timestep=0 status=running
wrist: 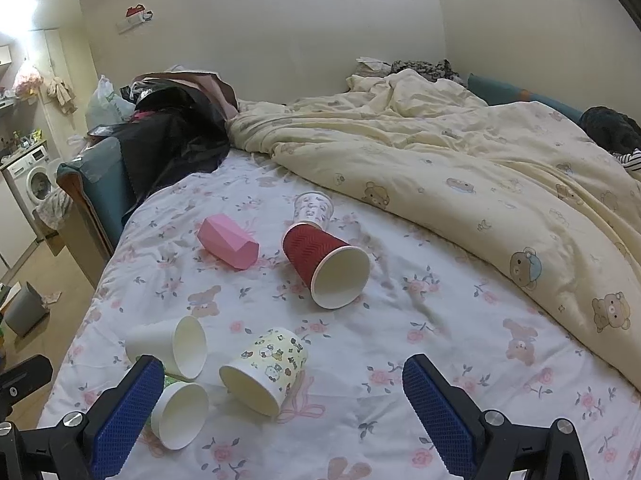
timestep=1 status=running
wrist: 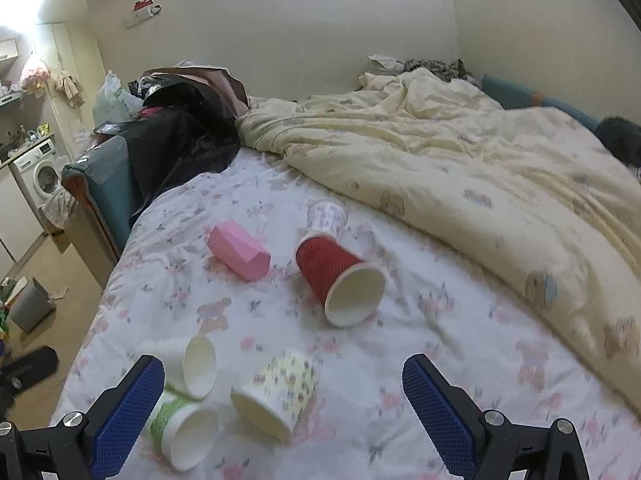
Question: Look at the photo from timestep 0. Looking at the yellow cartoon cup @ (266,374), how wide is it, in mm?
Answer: Roughly 56 mm.

